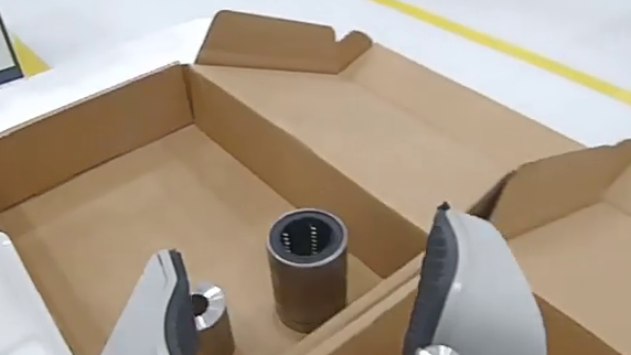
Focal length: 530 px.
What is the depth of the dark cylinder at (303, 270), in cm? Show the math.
True span: about 4.8 cm
Edges: (269, 270), (346, 270)
Apparent span = 346 - 269 = 77 px
Distance from the camera = focal length * true span / apparent span = 530 * 4.8 / 77 = 33.0 cm
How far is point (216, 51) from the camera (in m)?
0.505
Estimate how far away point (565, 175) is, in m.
0.375
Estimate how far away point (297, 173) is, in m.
0.429
